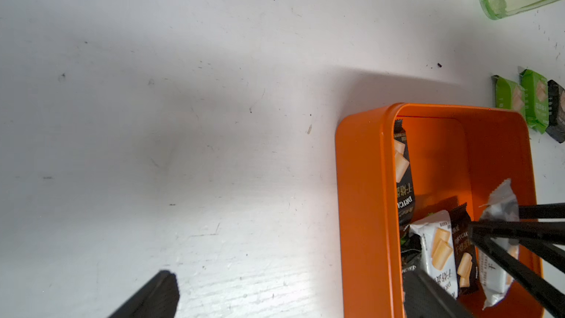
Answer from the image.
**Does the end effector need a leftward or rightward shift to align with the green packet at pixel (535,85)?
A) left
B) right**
B) right

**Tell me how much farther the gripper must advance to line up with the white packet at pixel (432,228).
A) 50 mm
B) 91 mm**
B) 91 mm

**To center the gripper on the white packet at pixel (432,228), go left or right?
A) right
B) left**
A) right

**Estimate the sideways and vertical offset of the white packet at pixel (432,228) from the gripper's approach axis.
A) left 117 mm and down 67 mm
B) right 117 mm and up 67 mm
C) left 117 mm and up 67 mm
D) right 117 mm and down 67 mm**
D) right 117 mm and down 67 mm

